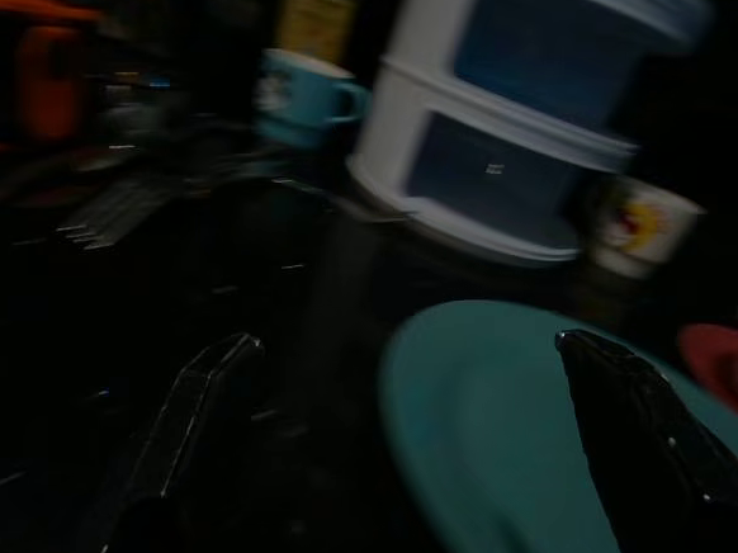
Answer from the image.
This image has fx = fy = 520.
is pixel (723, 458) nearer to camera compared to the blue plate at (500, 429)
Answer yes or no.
yes
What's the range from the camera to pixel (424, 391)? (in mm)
The depth is 225 millimeters.
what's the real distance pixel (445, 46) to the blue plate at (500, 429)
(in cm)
About 28.3 centimeters.
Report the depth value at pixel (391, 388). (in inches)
I'd estimate 8.3 inches.
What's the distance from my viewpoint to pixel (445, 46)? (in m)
It's about 0.382 meters away.
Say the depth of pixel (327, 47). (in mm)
557 millimeters.
